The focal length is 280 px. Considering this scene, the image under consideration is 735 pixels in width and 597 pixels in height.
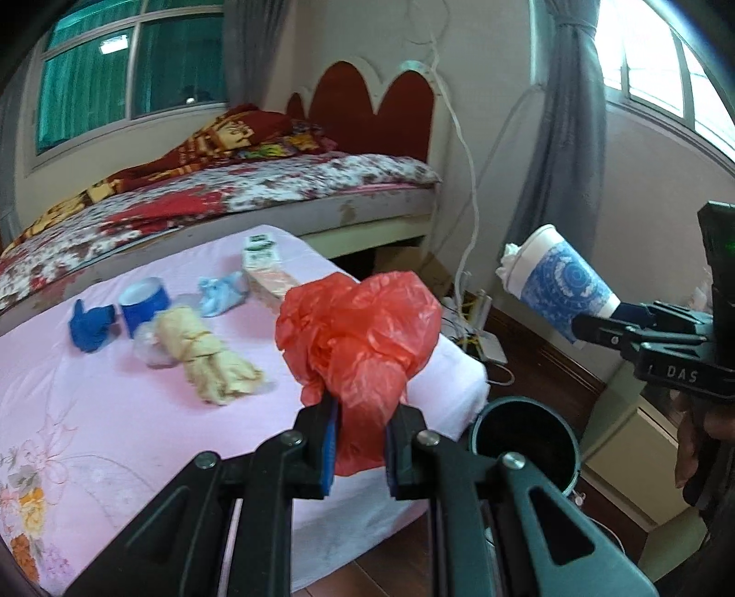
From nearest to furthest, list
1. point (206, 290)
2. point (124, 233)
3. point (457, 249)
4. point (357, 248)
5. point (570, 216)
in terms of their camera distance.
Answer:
point (206, 290), point (124, 233), point (570, 216), point (357, 248), point (457, 249)

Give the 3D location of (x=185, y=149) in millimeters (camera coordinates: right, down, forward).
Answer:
(-1008, -943, 1189)

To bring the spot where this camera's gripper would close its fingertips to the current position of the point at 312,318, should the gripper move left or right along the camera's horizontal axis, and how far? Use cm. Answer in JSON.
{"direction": "left", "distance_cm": 1.9}

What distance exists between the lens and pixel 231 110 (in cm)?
128.5

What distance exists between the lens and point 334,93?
1.224 m

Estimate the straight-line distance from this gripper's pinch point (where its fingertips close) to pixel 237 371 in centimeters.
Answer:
14.4

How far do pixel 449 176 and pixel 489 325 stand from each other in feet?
2.063

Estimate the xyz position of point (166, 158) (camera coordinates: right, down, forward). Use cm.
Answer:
(-108.0, -86.2, 111.2)

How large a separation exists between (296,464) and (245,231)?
0.596 m

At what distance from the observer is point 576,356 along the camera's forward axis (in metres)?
0.800

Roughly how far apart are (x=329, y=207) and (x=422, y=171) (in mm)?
418

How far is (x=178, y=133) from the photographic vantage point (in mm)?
1342

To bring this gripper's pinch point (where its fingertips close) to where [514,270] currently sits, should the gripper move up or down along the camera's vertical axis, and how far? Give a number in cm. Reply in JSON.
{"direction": "up", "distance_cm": 6.7}

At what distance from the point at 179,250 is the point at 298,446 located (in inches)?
24.74

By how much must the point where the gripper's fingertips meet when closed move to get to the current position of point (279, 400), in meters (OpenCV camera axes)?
(-0.071, 0.043, 0.105)

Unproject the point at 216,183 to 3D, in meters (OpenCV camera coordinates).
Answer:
(-0.408, -0.367, 0.664)

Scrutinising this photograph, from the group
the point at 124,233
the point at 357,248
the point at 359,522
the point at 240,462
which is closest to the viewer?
the point at 240,462

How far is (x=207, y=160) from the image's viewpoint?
44.86 inches

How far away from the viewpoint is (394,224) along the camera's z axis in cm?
98.0

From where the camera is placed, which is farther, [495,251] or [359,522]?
[495,251]

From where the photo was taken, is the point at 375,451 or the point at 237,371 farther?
the point at 237,371

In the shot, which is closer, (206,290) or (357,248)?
(206,290)

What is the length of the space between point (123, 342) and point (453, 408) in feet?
1.335

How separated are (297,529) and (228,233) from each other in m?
0.619

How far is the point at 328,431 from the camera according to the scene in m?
0.078

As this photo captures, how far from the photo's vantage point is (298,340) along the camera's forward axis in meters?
0.113

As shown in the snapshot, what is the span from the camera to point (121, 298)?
0.266 metres
